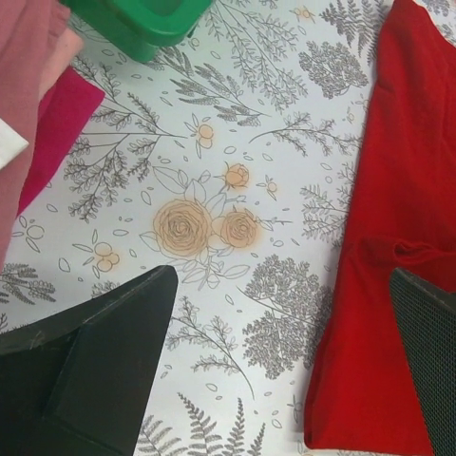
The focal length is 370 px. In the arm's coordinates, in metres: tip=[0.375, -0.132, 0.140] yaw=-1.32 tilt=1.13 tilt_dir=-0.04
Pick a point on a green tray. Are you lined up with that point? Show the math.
Green tray: pixel (140, 26)
Going straight down, the gripper lands at: (189, 284)
Offset right in the image ~ -0.053 m
Offset up in the image ~ 0.130 m
Image right, in the arm's axes = (cos(yaw), sin(yaw)) = (cos(-1.32), sin(-1.32)) = (0.248, -0.969)
Image up, in the arm's axes = (-sin(yaw), cos(yaw)) = (0.969, 0.248)
Move = offset right * image right + offset up * image up = -0.053 * (0.248, -0.969) + 0.130 * (0.969, 0.248) = (0.113, 0.084) m
Goal = tip + move = (0.375, -0.132) + (0.113, 0.084) = (0.488, -0.048) m
Length of the move = sqrt(0.113**2 + 0.084**2) = 0.141 m
Lined up (within 0.02 m)? 0.141 >= 0.02, so no
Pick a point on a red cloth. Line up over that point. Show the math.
Red cloth: pixel (444, 176)
Going straight down, the gripper lands at: (189, 284)
Offset right in the image ~ 0.250 m
Offset up in the image ~ 0.114 m
Image right, in the arm's axes = (cos(yaw), sin(yaw)) = (cos(-1.32), sin(-1.32)) = (0.248, -0.969)
Image up, in the arm's axes = (-sin(yaw), cos(yaw)) = (0.969, 0.248)
Move = offset right * image right + offset up * image up = 0.250 * (0.248, -0.969) + 0.114 * (0.969, 0.248) = (0.172, -0.214) m
Goal = tip + move = (0.375, -0.132) + (0.172, -0.214) = (0.547, -0.346) m
Length of the move = sqrt(0.172**2 + (-0.214)**2) = 0.275 m
Already lined up (within 0.02 m)? 0.275 >= 0.02, so no
